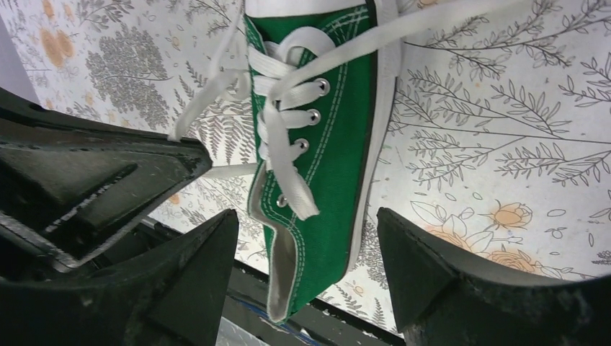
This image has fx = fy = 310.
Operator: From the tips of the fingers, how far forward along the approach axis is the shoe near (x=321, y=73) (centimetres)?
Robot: Estimated 6.4 cm.
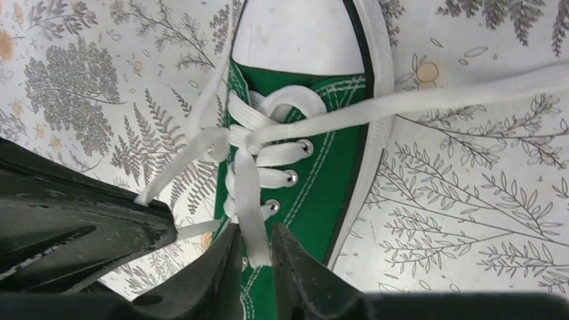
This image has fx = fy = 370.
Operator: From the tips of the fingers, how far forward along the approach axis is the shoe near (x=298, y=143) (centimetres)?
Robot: Estimated 5.0 cm.
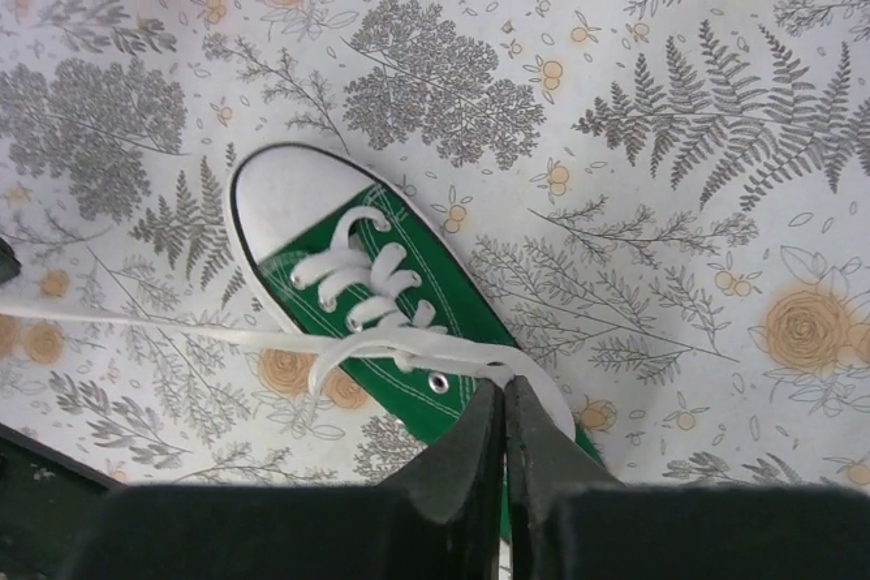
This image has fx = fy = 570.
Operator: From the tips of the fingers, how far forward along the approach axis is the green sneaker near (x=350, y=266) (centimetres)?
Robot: Estimated 13.5 cm.
